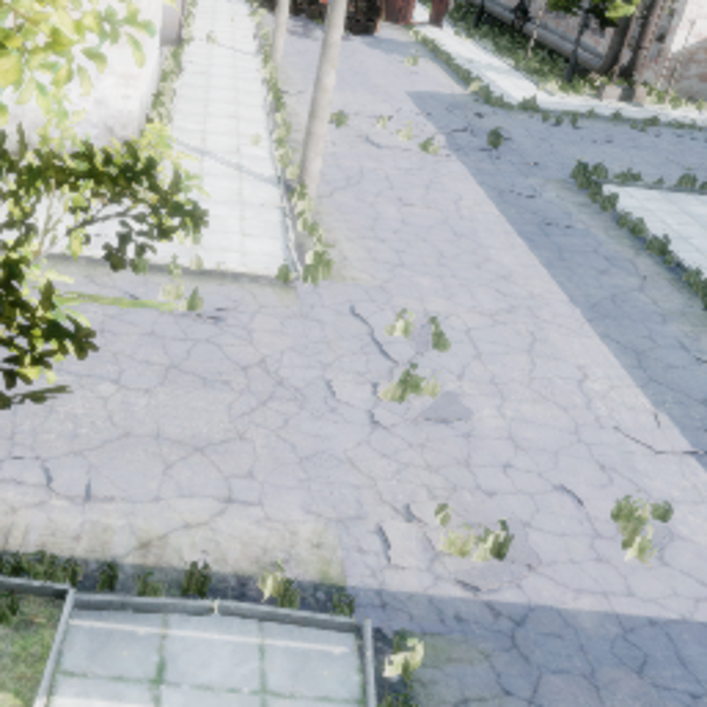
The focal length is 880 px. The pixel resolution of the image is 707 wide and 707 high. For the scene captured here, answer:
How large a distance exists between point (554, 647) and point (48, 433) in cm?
661

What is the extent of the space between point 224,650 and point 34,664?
188 centimetres

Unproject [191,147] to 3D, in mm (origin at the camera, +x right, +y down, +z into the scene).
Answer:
(-4601, -5725, 23924)

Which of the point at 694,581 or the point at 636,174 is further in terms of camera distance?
the point at 636,174

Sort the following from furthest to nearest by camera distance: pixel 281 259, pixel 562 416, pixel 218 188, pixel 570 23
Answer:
pixel 570 23 → pixel 218 188 → pixel 281 259 → pixel 562 416

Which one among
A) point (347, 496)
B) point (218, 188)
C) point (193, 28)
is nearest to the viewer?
point (347, 496)

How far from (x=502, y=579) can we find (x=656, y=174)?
2128 centimetres

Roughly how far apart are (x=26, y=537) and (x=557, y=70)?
129 feet

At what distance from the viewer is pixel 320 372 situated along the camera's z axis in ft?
46.5

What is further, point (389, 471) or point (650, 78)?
point (650, 78)

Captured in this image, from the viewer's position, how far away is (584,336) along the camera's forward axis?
56.6ft

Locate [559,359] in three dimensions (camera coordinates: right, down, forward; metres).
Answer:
(3.40, 0.09, 16.25)

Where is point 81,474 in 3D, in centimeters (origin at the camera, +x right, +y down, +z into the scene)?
(-345, 152, 1062)

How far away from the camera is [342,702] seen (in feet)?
28.2

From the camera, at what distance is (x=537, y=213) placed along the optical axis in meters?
23.6

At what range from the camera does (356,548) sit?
10.6 metres

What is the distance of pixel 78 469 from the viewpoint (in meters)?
10.7

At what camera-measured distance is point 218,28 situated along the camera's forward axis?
1647 inches

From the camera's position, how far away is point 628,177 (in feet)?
89.1

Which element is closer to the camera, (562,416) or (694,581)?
(694,581)

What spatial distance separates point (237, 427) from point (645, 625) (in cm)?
547

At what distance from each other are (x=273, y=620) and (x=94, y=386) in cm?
495

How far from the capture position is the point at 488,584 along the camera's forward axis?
1045cm
